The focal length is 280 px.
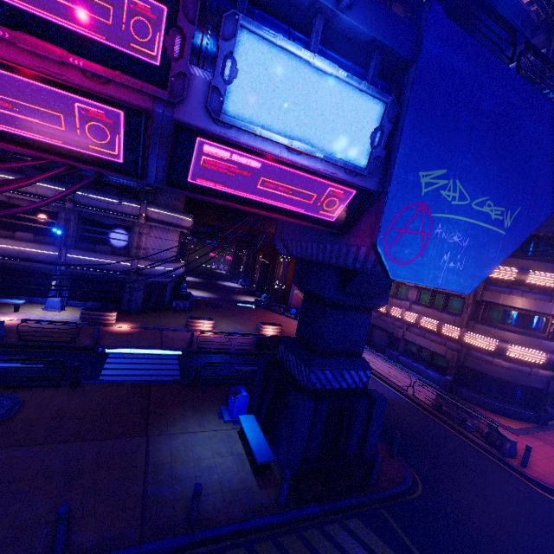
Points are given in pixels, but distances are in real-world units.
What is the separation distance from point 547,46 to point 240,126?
15.0 metres

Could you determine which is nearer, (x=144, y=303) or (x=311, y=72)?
(x=311, y=72)

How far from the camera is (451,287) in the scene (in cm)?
784

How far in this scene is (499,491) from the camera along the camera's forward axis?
36.7ft

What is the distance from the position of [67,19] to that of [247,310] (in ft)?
99.9

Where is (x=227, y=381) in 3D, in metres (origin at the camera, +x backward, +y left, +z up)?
(-15.27, 2.74, -5.75)

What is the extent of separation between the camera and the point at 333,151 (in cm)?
578

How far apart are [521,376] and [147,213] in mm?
28737

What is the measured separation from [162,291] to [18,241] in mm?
10803

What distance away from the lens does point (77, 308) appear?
870 inches

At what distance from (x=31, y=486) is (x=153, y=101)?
10135 millimetres

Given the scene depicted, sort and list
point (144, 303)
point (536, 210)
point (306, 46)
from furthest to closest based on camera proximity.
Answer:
1. point (144, 303)
2. point (536, 210)
3. point (306, 46)

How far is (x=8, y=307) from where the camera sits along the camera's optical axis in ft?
63.9

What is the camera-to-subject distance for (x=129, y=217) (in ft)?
72.9

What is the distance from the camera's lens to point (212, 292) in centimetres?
4053

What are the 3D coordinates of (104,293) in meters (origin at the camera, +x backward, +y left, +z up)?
(-23.20, 14.47, -1.34)

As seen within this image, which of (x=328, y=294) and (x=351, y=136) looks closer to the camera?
(x=351, y=136)

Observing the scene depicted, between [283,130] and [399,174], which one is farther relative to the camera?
[399,174]

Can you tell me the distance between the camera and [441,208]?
7.20m

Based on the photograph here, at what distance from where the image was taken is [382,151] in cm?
606

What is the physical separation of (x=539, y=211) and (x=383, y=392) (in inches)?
535

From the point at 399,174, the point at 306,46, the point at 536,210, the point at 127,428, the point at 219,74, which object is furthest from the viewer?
the point at 127,428

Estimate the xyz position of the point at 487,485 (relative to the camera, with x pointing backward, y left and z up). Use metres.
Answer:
(-11.39, -8.67, -8.56)
